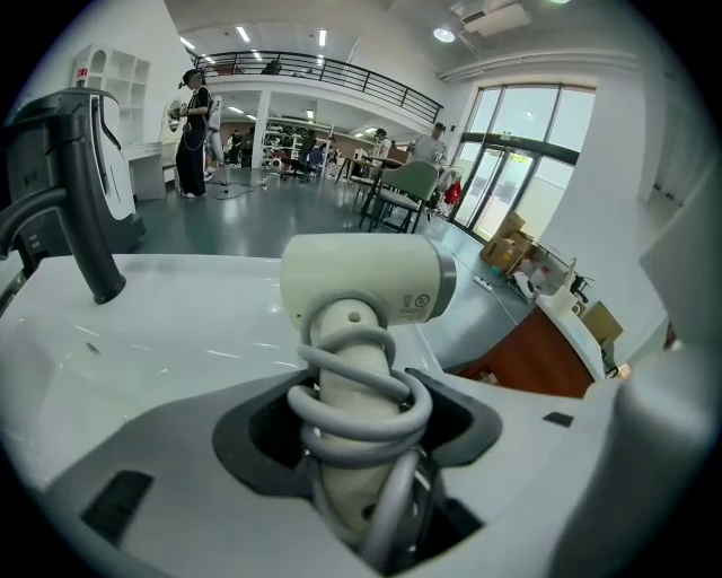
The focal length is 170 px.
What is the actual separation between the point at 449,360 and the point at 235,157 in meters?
6.48

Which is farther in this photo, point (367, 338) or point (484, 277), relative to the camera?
point (484, 277)

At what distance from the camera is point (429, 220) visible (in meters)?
3.36

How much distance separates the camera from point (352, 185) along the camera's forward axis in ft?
13.99

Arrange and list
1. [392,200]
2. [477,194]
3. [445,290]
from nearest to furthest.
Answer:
[445,290] < [392,200] < [477,194]

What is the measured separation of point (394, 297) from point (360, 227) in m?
1.82

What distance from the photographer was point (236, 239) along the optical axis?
3.494ft

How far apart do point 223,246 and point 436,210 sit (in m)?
4.90

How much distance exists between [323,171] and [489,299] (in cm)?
534.2

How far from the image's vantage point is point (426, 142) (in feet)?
6.20

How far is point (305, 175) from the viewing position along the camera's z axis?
3.65 metres

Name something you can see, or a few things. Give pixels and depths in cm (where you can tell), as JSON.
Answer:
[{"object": "grey cord", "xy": [359, 427]}, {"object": "hair dryer", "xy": [368, 288], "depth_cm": 11.0}]

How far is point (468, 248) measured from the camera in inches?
104.43

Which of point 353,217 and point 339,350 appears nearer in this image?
point 339,350

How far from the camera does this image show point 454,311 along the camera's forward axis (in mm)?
1088

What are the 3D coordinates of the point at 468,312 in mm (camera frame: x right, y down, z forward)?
(804, 183, 1136)

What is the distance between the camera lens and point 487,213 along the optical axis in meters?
3.29

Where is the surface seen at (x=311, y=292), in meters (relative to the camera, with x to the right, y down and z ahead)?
(-0.033, 0.004, 0.111)
